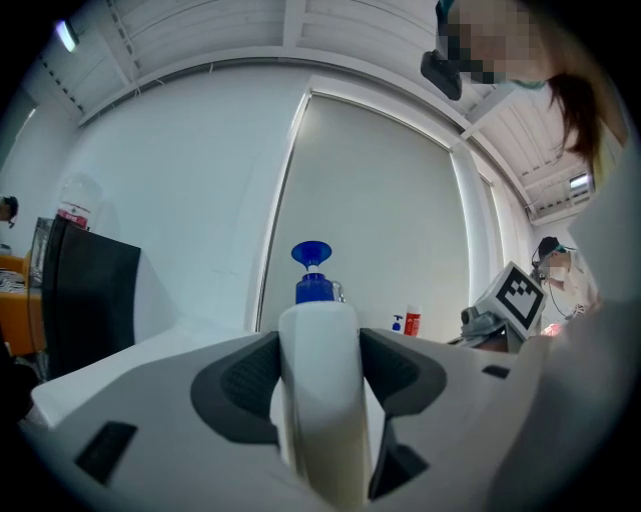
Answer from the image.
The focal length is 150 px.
Operator: Compute the depth of the point at (238, 185) in camera coordinates.
A. 2490 mm
B. 240 mm
C. 523 mm
D. 1141 mm
Robot: C.
Operator: The point at (310, 376) is how far from the point at (278, 343)?
A. 49 mm
B. 11 mm
C. 30 mm
D. 18 mm
Robot: C.
Operator: How far away from the viewer does the point at (243, 168) sit?
A. 537 mm
B. 292 mm
Robot: A.
Operator: Tell me the distance between the camera and the point at (222, 330).
A. 437 mm
B. 174 mm
C. 276 mm
Robot: A.
Operator: camera to the point at (211, 338) distance pls
A. 59 mm
B. 112 mm
C. 407 mm
D. 214 mm
Robot: C.
Operator: If you stretched a string from the point at (396, 326) straight to the point at (238, 185), how long would it be?
A. 1565 mm
B. 3030 mm
C. 808 mm
D. 417 mm
Robot: C.
